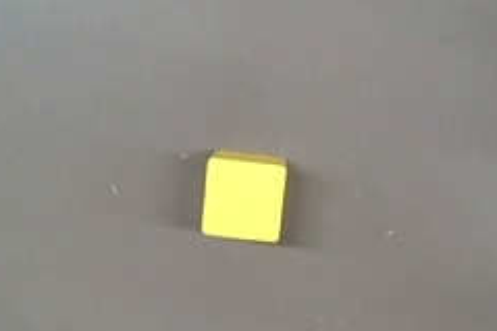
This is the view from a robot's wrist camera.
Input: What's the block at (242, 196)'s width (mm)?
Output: 53 millimeters wide.
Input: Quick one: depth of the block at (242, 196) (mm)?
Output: Close to 510 millimeters.
